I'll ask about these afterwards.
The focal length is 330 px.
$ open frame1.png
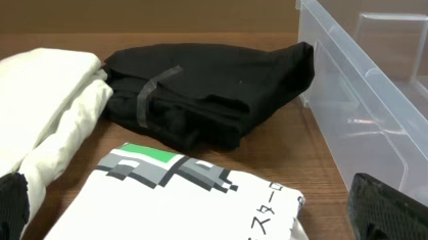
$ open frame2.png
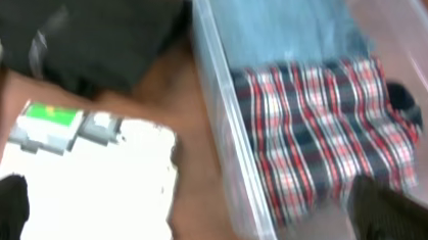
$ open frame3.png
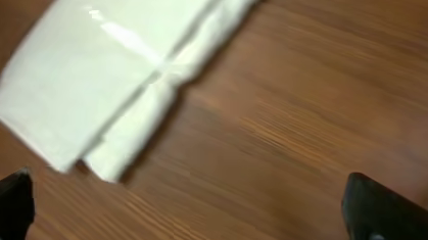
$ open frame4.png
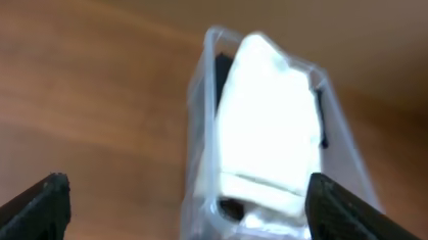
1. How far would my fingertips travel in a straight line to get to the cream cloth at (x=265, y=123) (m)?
I'd put it at 0.427 meters.
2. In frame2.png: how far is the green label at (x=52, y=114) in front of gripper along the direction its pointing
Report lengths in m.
Approx. 0.274 meters.
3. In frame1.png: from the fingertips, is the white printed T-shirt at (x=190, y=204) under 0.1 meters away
No
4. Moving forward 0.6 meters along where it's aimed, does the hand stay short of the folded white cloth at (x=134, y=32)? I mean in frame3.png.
No
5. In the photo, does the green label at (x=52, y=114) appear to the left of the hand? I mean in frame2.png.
Yes
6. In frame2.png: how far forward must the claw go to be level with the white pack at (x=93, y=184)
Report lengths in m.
I'd say 0.189 meters.
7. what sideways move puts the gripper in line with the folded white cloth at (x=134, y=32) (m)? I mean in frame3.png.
0.059 meters to the left, roughly.
